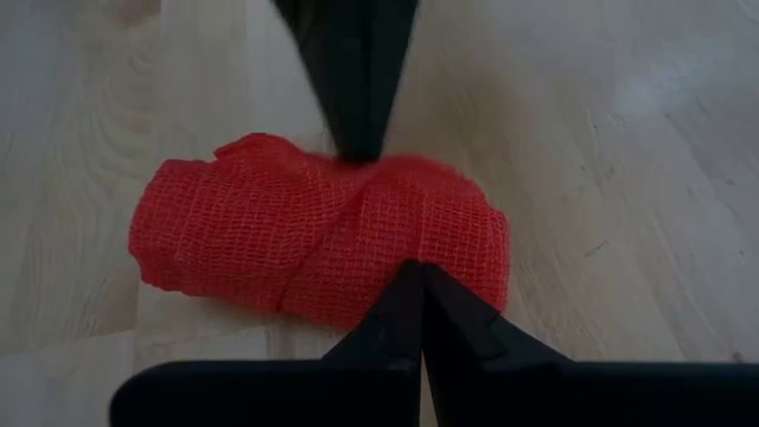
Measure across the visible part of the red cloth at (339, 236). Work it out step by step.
Physical span ~ 10.6 cm
Edges: (138, 207), (507, 261)
Span in pixels = sqrt((507 - 138)**2 + (261 - 207)**2) = 373 px
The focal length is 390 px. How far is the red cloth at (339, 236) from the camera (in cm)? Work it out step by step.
Distance from the camera = focal length * physical span / span in pixels = 390 * 10.6 / 373 = 11.1 cm
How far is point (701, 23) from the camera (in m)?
0.181
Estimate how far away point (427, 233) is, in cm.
11.1
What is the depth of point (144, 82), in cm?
17.3
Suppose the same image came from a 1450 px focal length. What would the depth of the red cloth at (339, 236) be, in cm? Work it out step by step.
Distance from the camera = focal length * physical span / span in pixels = 1450 * 10.6 / 373 = 41.2 cm
